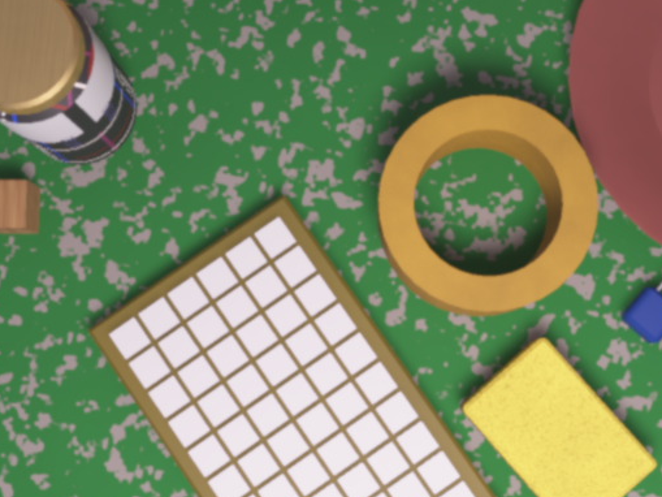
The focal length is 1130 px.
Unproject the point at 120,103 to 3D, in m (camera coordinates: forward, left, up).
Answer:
(0.589, 0.110, 0.076)

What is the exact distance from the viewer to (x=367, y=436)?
59.6 cm

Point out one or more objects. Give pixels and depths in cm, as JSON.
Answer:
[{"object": "jar", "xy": [43, 73], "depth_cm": 50.6}, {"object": "charger", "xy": [654, 311], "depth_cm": 60.2}, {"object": "block", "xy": [8, 206], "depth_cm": 60.5}]

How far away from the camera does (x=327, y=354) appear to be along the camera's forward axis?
60.4cm

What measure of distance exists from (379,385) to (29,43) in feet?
0.814

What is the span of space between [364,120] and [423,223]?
2.61 inches

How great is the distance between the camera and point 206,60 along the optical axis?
638mm

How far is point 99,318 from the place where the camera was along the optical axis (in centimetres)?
62.3

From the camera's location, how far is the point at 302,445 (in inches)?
23.48

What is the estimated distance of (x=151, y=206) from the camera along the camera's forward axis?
63.0 centimetres

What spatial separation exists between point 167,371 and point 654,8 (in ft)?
1.092

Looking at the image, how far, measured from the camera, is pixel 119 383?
2.032 feet

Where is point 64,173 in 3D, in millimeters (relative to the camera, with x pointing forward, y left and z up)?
(633, 150, 42)

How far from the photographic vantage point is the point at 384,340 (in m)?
0.606
